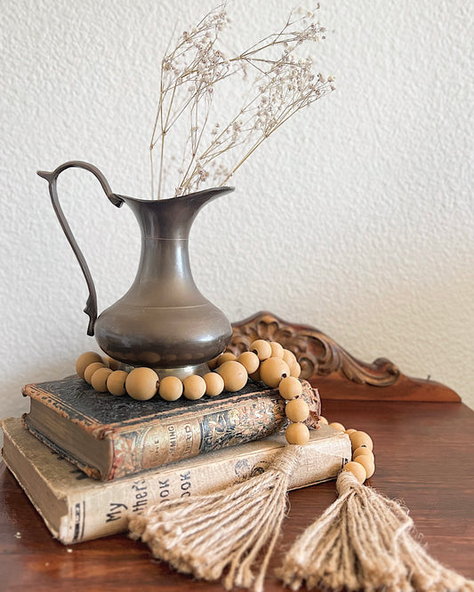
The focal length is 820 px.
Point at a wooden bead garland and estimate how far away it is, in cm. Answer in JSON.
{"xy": [230, 380], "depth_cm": 66.9}
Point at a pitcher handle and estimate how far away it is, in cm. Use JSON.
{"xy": [68, 231], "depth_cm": 71.3}
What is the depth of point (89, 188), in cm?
88.1
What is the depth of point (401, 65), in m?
0.919
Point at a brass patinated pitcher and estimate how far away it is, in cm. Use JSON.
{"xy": [156, 287], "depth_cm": 67.4}
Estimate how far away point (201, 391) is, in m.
0.649
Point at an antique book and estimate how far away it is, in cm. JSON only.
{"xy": [148, 424], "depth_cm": 60.3}
